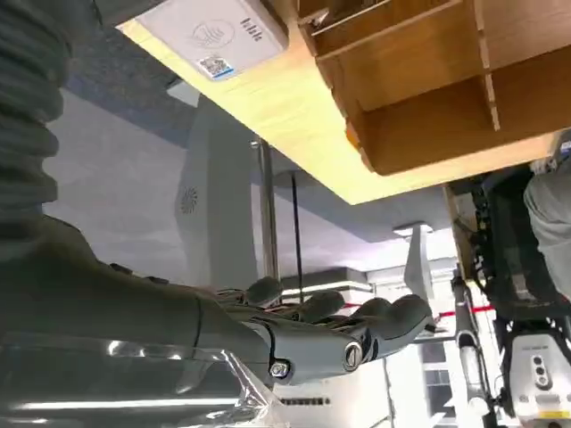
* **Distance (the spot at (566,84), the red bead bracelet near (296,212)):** Not in this picture
